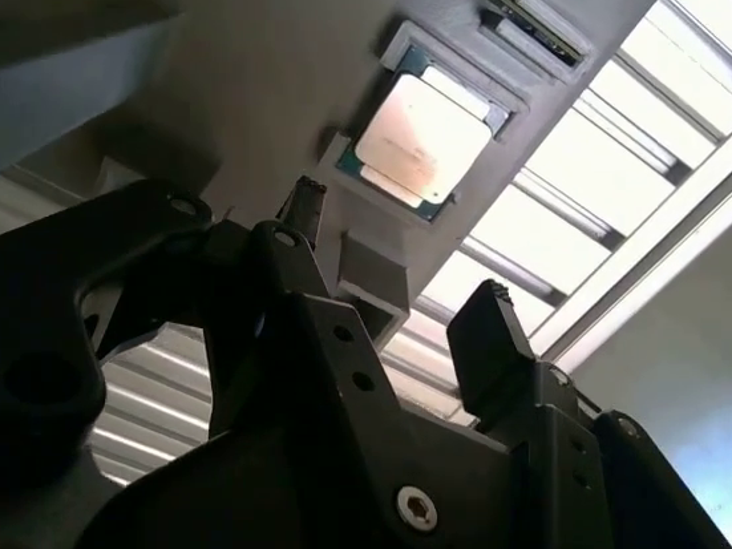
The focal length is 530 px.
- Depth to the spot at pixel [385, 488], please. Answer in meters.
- 0.06 meters.
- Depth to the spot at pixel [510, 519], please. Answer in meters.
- 0.08 meters.
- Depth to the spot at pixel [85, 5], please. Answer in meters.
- 0.19 meters.
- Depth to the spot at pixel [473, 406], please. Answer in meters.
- 0.13 meters.
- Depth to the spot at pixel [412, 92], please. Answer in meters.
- 0.19 meters.
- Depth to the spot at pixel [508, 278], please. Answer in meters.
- 0.26 meters.
